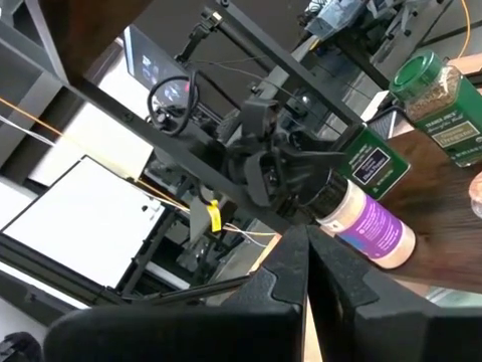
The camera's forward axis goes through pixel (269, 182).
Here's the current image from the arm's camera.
Question: With x right, y down, z forward as the camera axes, give the position of the dark lid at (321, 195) relative to the gripper's fingertips in centimeters.
Answer: (4.0, -0.4, 24.3)

